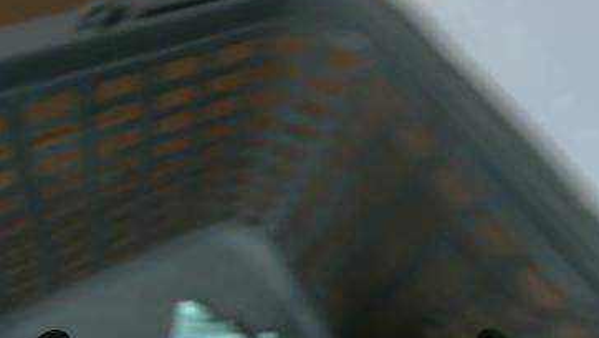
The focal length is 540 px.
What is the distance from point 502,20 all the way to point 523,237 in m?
0.365

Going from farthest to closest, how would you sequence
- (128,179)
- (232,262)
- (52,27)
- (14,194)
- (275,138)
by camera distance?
(232,262) > (275,138) > (128,179) > (14,194) > (52,27)

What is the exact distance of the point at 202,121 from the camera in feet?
1.111

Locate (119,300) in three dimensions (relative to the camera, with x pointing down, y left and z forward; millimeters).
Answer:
(104, 142, 415)

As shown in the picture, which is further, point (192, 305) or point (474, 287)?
point (192, 305)

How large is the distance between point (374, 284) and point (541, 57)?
0.319 meters

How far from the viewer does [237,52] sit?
30.8cm

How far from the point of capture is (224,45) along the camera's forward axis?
11.65 inches

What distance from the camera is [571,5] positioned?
518 mm

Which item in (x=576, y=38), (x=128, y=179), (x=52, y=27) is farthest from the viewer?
(x=576, y=38)

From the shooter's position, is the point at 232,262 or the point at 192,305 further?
the point at 232,262

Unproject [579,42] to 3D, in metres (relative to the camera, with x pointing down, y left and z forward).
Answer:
(-0.120, -0.264, 0.523)

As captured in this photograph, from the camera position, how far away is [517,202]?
28.1 cm

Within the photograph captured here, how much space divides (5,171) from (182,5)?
12.4cm

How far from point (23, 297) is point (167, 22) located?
0.778 ft

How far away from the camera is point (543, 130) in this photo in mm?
582

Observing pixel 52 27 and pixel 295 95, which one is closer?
pixel 52 27

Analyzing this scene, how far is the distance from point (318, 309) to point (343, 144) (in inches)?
6.26

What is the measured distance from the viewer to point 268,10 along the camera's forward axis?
0.297 meters

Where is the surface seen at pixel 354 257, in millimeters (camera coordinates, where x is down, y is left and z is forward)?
(66, -40, 402)

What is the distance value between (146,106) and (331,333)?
0.253 m

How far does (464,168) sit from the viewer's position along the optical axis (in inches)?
11.75

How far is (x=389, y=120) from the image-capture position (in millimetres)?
328
